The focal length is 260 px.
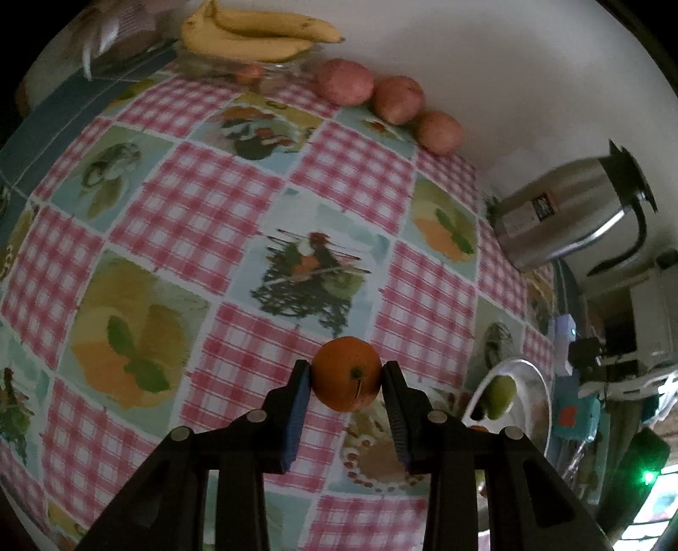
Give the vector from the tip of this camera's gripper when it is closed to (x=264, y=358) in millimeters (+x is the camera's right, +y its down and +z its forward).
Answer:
(-58, 10, 52)

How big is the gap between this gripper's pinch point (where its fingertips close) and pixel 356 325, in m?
0.088

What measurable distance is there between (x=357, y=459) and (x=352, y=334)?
108 mm

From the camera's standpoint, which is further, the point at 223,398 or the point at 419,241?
the point at 419,241

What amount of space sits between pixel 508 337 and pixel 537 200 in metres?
0.195

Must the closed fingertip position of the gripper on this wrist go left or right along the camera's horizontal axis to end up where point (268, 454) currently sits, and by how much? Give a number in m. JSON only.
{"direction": "left", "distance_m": 0.021}

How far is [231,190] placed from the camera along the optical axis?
0.201 m

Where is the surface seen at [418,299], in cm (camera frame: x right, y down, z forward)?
(7.4, 0.2, 24.8)

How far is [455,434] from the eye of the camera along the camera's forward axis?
64mm

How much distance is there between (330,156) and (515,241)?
0.936 ft

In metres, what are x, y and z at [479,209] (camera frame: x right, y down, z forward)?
(0.208, -0.135, 0.342)

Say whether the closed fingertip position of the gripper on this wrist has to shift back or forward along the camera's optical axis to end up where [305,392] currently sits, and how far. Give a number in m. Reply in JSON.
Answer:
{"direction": "back", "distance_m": 0.028}

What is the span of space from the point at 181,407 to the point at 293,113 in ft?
1.050

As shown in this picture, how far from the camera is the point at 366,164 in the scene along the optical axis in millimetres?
265

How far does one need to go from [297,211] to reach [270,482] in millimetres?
228

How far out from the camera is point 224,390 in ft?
0.541

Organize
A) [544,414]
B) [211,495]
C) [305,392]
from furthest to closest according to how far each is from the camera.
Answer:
[544,414], [211,495], [305,392]

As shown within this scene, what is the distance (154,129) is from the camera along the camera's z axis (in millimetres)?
178

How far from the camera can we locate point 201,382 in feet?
0.524

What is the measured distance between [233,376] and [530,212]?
40.0 centimetres

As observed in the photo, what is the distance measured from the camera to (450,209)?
0.306m

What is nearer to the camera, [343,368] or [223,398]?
[343,368]

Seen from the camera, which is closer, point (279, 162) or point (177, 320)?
point (177, 320)

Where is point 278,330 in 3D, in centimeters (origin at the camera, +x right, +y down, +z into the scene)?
(-4.9, 2.4, 19.2)

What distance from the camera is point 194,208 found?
185mm

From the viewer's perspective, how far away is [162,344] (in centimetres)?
15.4

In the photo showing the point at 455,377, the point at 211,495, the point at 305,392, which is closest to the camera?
the point at 305,392
